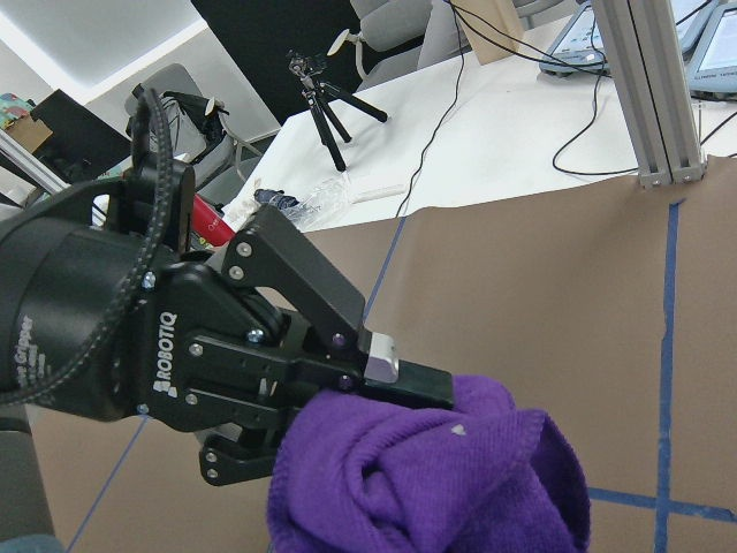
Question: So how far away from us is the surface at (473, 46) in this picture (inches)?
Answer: Roughly 49.5 in from the viewpoint.

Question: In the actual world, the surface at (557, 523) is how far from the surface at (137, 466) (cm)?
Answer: The distance is about 83.5 cm.

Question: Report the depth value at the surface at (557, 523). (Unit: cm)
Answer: Depth: 18.8 cm.

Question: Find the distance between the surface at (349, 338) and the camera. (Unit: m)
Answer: Looks like 0.223 m.

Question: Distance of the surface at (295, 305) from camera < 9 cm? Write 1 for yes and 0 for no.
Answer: 0

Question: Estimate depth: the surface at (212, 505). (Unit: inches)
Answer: The surface at (212, 505) sits about 28.2 in away.

